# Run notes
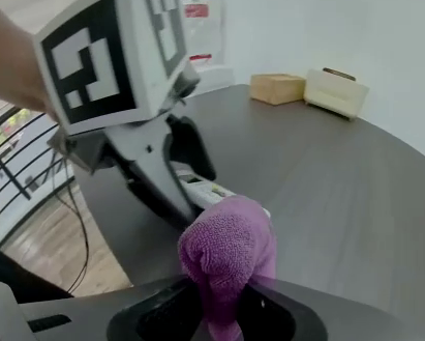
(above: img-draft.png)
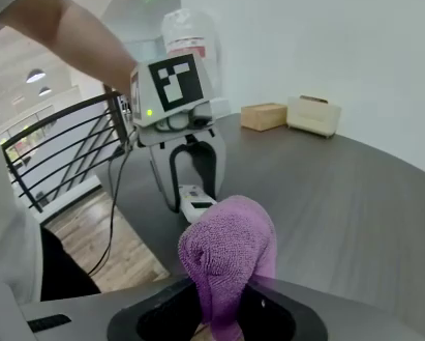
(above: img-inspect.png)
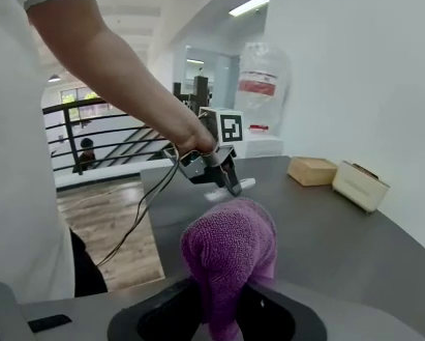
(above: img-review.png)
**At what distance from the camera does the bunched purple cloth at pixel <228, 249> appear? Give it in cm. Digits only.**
7.4

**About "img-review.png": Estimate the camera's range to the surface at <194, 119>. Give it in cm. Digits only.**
27.8

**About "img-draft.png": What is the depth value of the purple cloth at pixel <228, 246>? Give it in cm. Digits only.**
7.6

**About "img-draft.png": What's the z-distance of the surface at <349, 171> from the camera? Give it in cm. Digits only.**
22.8

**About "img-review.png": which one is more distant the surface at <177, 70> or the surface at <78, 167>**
surface at <177, 70>

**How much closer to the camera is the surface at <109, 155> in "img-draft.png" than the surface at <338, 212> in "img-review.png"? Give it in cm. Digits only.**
32.3

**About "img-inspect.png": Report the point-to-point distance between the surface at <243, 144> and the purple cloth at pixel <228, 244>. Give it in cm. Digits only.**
46.0

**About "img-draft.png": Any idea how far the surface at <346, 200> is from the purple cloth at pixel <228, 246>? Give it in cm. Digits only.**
21.2

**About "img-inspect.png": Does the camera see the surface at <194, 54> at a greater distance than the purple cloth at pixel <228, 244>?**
Yes.

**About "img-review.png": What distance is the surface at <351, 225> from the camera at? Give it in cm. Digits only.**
35.9

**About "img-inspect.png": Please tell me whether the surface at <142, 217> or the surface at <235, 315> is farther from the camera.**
surface at <142, 217>

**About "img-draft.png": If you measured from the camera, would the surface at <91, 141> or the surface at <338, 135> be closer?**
surface at <91, 141>

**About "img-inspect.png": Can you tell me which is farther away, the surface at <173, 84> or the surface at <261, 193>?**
surface at <261, 193>

